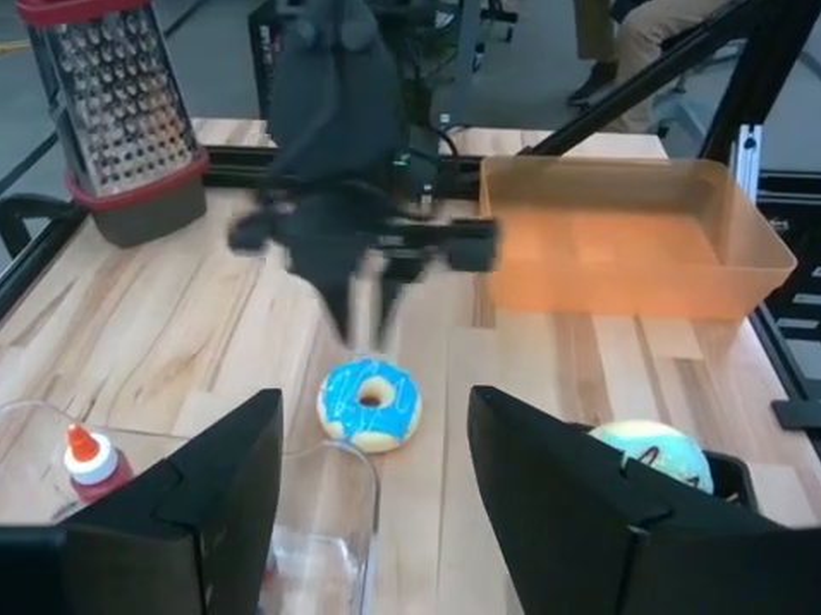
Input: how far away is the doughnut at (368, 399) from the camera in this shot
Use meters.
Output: roughly 0.461 m
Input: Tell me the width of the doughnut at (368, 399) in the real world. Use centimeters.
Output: roughly 8.1 cm
